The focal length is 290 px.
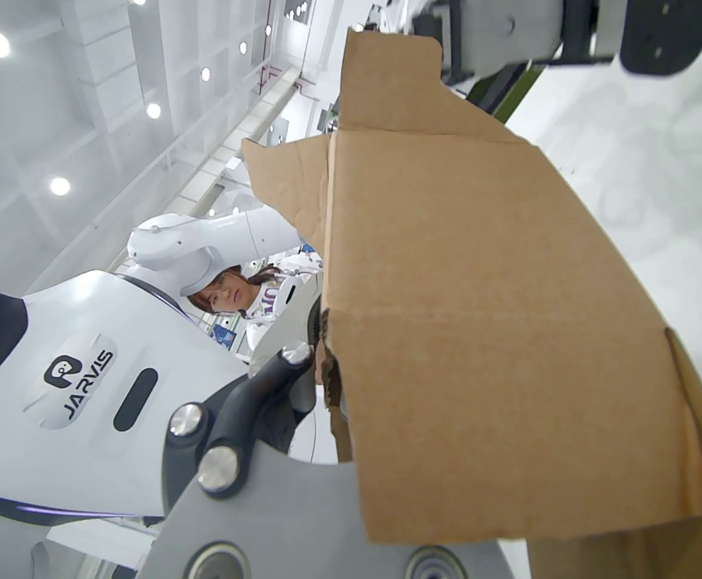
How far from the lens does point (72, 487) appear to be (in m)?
0.267

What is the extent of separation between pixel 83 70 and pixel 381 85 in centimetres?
541.5

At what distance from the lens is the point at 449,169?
0.299ft

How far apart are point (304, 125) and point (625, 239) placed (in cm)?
672.8

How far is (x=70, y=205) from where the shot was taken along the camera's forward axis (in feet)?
11.965

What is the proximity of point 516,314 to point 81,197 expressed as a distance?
5.551m

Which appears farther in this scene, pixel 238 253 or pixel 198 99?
pixel 198 99

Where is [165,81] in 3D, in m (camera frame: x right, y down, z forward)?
(-2.919, -3.246, 3.990)

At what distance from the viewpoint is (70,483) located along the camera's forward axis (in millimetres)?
266

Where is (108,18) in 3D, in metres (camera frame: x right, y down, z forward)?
(-3.170, -3.522, 3.042)

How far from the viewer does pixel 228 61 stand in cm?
495.8

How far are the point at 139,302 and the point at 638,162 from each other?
1.853 ft

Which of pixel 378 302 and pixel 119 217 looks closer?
pixel 378 302

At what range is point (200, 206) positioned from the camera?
5206 millimetres

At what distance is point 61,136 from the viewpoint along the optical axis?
3300 mm

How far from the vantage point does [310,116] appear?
584.1cm

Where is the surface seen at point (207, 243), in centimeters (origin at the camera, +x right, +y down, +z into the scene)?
(-23.3, -7.5, 44.9)

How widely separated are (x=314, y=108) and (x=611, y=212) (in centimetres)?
686.6

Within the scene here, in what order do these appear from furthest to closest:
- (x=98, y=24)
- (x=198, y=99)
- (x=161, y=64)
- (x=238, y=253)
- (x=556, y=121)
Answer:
(x=198, y=99) > (x=161, y=64) > (x=98, y=24) > (x=238, y=253) > (x=556, y=121)

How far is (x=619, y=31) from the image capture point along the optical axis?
0.378 ft

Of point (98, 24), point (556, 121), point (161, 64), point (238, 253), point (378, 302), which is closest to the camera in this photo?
point (378, 302)

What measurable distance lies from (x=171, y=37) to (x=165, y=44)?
17.2 centimetres

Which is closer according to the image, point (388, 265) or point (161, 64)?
point (388, 265)
